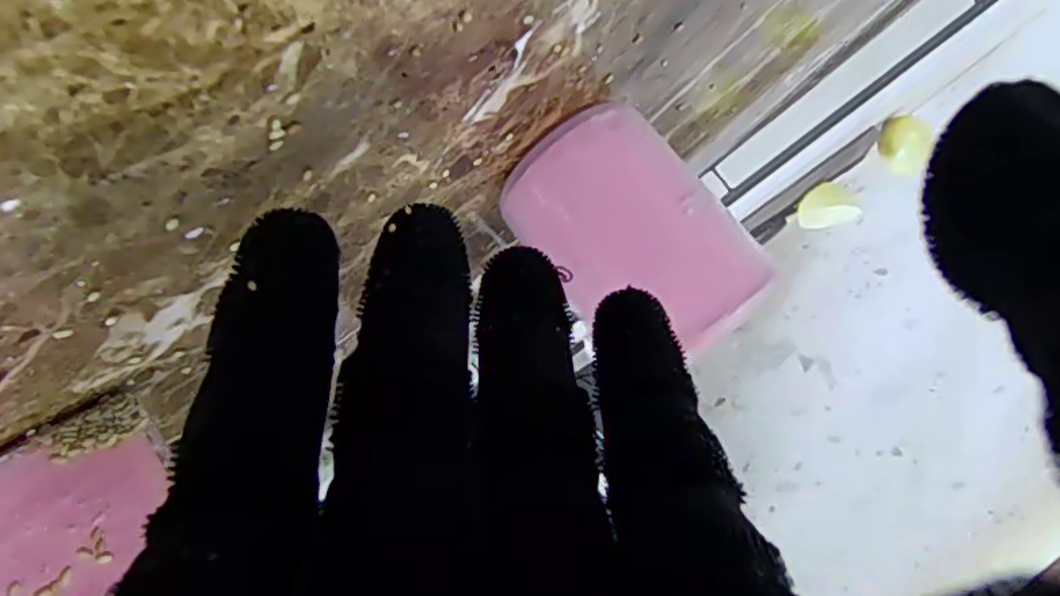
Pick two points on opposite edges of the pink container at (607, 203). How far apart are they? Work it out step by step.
Physical size ≈ 7.8 cm
Opposite edges: (542, 140), (719, 334)
Apparent size = √((719 − 542)² + (334 − 140)²) = 263 px
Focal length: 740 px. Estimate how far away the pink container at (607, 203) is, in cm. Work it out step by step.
Distance from the camera = focal length × physical size ÷ apparent size = 740 × 7.8 ÷ 263 = 21.9 cm
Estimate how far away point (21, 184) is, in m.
0.107
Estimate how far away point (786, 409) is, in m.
0.560
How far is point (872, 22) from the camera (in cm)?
44.4
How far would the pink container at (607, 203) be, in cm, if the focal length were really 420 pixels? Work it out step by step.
Distance from the camera = focal length × physical size ÷ apparent size = 420 × 7.8 ÷ 263 = 12.5 cm
